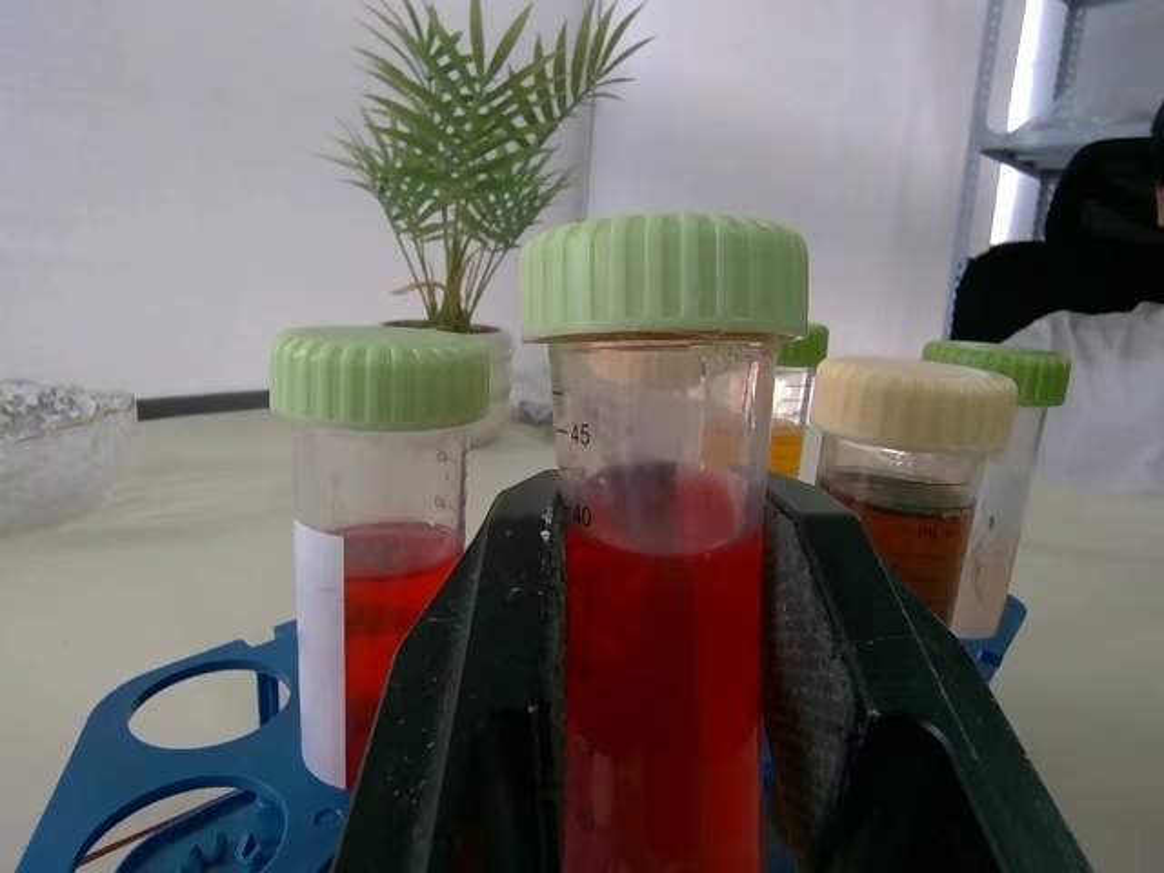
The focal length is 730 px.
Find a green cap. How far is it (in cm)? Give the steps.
Pixel: (341, 377)
Edges: (271, 378), (488, 378)
Span in the image = 488 - 271 = 217 px
Real span: about 3.4 cm
Distance from the camera = focal length * real span / span in the image = 730 * 3.4 / 217 = 11.4 cm
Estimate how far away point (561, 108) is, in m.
0.465
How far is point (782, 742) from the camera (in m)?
0.078
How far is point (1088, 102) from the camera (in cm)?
124.5
